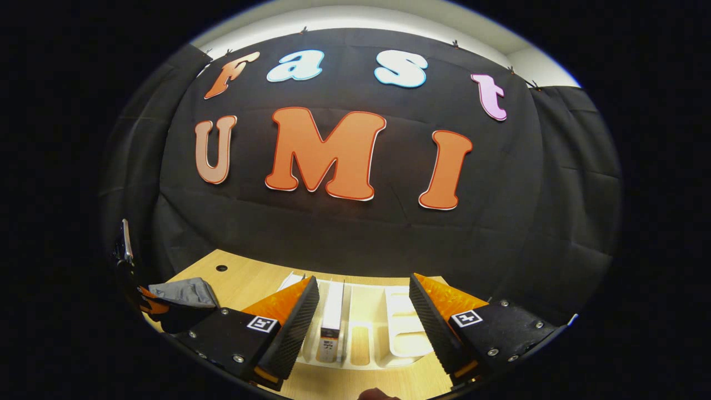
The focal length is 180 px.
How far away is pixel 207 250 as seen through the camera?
2.150ft

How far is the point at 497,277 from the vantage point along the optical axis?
0.744 meters

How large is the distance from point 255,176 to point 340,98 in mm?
407

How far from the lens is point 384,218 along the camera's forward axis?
1.963 feet

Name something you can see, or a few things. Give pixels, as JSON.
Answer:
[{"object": "bag", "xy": [183, 293]}]

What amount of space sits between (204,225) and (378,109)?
0.922 meters

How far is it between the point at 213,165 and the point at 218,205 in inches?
7.45

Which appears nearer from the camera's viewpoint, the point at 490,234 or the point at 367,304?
the point at 367,304

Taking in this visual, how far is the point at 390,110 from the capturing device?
0.482m

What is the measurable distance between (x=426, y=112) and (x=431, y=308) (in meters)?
0.605

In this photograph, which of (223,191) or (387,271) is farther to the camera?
(387,271)

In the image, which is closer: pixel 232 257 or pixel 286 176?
pixel 286 176

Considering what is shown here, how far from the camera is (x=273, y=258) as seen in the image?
0.677 metres

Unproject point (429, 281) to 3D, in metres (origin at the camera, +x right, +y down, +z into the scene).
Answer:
(0.059, 0.071, 0.123)

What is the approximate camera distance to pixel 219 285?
44.8cm

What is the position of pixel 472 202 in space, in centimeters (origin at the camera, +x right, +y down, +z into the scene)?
(45.5, -0.9, 59.1)

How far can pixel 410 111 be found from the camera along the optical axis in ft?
1.584

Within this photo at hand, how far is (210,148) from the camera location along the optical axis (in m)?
0.496
